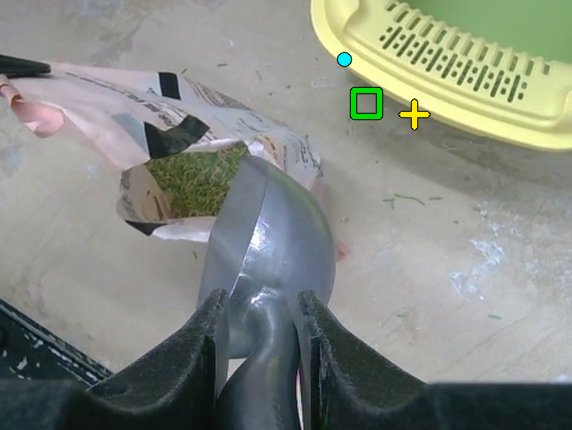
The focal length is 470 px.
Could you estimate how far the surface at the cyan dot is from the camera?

Around 411 mm.

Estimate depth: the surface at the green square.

It's about 493 mm away.

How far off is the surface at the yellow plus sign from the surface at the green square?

Best guess: 50 mm.

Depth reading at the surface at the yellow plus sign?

481 mm.

